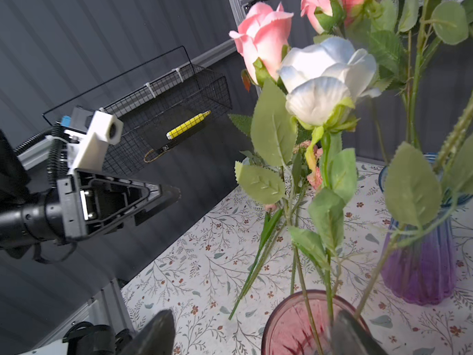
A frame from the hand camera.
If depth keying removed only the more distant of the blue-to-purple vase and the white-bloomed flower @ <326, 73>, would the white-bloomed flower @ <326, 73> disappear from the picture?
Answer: No
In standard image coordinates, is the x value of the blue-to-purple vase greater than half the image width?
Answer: Yes
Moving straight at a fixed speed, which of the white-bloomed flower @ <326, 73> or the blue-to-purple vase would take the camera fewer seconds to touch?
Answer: The white-bloomed flower
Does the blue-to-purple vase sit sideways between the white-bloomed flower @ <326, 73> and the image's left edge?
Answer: No
